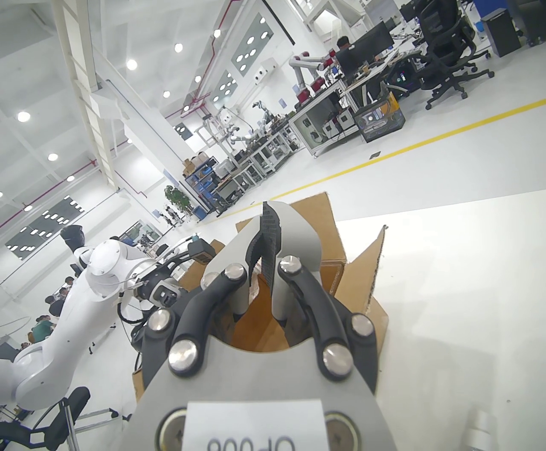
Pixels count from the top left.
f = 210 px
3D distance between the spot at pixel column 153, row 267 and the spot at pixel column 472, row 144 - 2183 millimeters
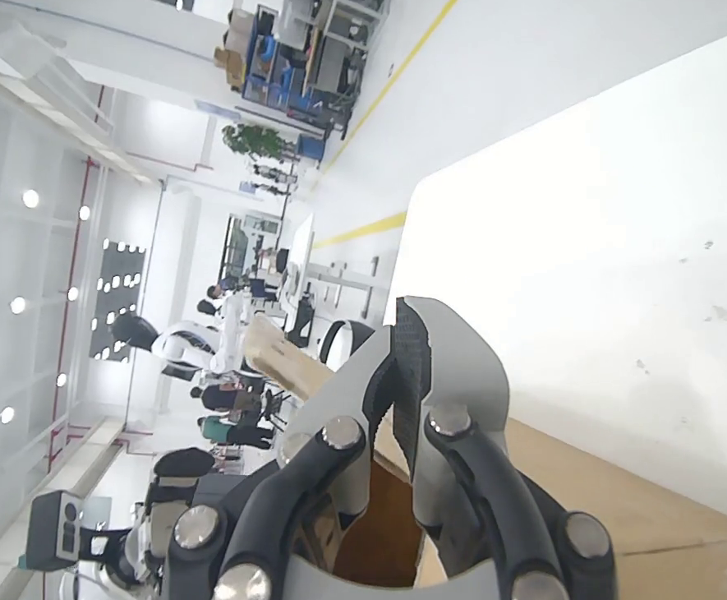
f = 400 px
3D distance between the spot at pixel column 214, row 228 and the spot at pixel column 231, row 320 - 5818 millimeters
